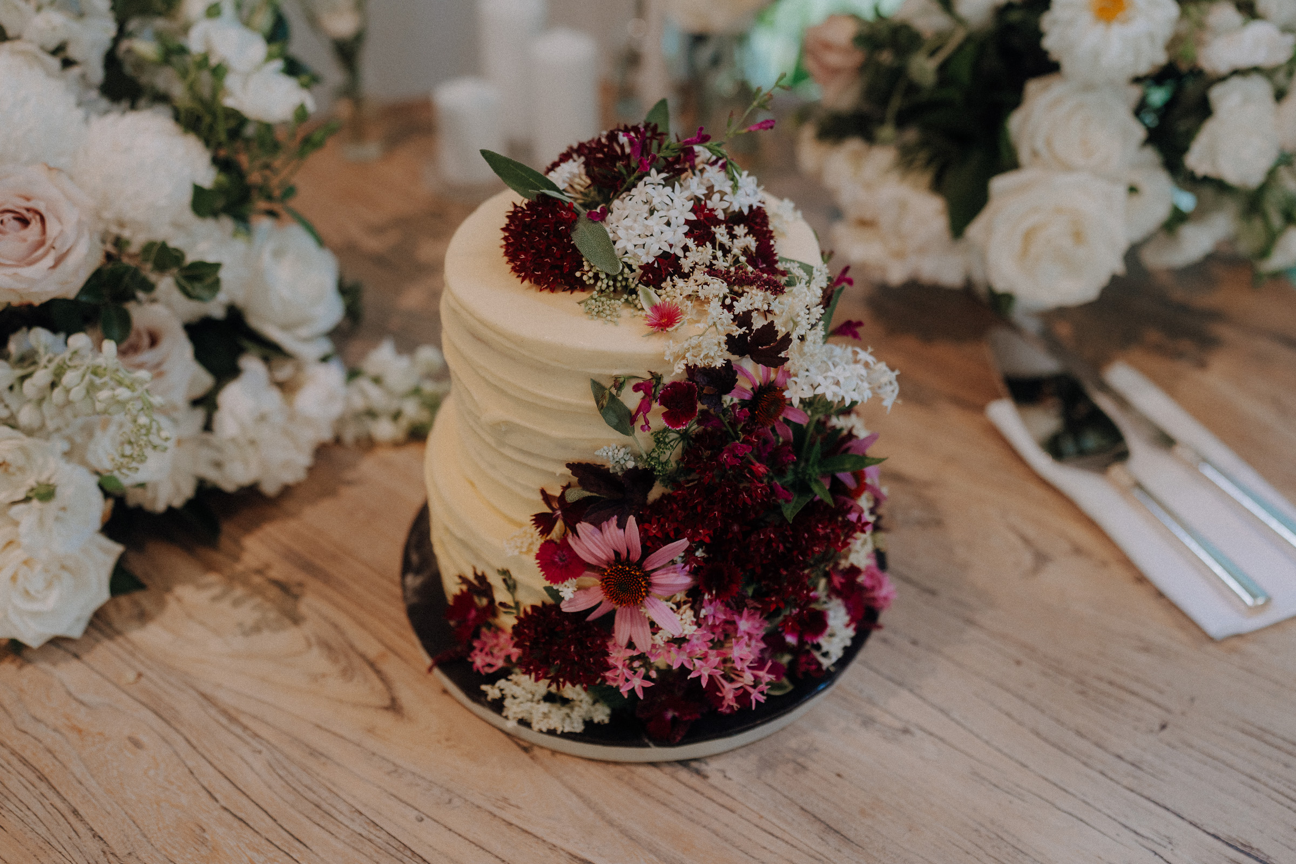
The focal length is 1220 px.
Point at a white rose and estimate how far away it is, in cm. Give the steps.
Location: (1051, 236)
Edges: (972, 242), (1124, 229)
Size in pixels = sqrt((1124 - 972)^2 + (242 - 229)^2) = 153 px
Physical size: about 8.7 cm
Distance from the camera = focal length * physical size / size in pixels = 1220 * 8.7 / 153 = 69.4 cm
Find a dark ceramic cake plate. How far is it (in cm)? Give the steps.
Location: (595, 733)
Edges: (412, 625), (778, 729)
Size in pixels = sqrt((778 - 412)^2 + (729 - 625)^2) = 380 px
Physical size: about 17.0 cm
Distance from the camera = focal length * physical size / size in pixels = 1220 * 17.0 / 380 = 54.6 cm
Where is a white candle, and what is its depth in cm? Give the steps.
Location: (562, 92)
Edges: (551, 161), (569, 30)
Size in pixels = sqrt((569 - 551)^2 + (161 - 30)^2) = 132 px
Physical size: about 9.8 cm
Distance from the camera = focal length * physical size / size in pixels = 1220 * 9.8 / 132 = 90.6 cm
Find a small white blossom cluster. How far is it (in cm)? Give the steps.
Location: (672, 210)
Edges: (612, 238), (752, 176)
Size in pixels = sqrt((752 - 612)^2 + (238 - 176)^2) = 153 px
Physical size: about 6.1 cm
Distance from the camera = focal length * physical size / size in pixels = 1220 * 6.1 / 153 = 48.6 cm
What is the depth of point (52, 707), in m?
0.558
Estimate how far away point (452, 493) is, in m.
0.541
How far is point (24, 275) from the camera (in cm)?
52.0
